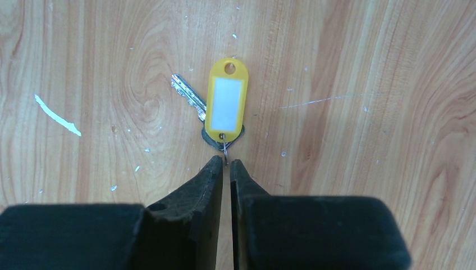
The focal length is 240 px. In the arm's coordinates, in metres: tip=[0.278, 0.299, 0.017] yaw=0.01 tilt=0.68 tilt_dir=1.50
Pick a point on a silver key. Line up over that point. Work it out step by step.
Silver key: at (188, 97)
Going straight down, the gripper lands at: (225, 161)
Error right in the image ≈ -0.022 m
Error up in the image ≈ 0.040 m
Image right, in the arm's axes = (cos(yaw), sin(yaw)) = (cos(0.01), sin(0.01)) = (1.000, 0.010)
Image up, in the arm's axes = (-sin(yaw), cos(yaw)) = (-0.010, 1.000)
Move = error right · image right + error up · image up = -0.022 · (1.000, 0.010) + 0.040 · (-0.010, 1.000) = (-0.022, 0.040) m
Target = tip + move = (0.278, 0.299) + (-0.022, 0.040) = (0.256, 0.339) m
Distance to move = √((-0.022)² + 0.040²) = 0.046 m
Already lined up (within 0.02 m)? 0.046 ≥ 0.02, so no
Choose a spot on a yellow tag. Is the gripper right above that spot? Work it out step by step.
Yellow tag: at (226, 104)
Going straight down, the gripper lands at: (225, 161)
Error right in the image ≈ 0.001 m
Error up in the image ≈ 0.036 m
Image right, in the arm's axes = (cos(yaw), sin(yaw)) = (cos(0.01), sin(0.01)) = (1.000, 0.010)
Image up, in the arm's axes = (-sin(yaw), cos(yaw)) = (-0.010, 1.000)
Move = error right · image right + error up · image up = 0.001 · (1.000, 0.010) + 0.036 · (-0.010, 1.000) = (0.001, 0.036) m
Target = tip + move = (0.278, 0.299) + (0.001, 0.036) = (0.279, 0.335) m
Distance to move = √(0.001² + 0.036²) = 0.036 m
Lined up (within 0.02 m)? 0.036 ≥ 0.02, so no
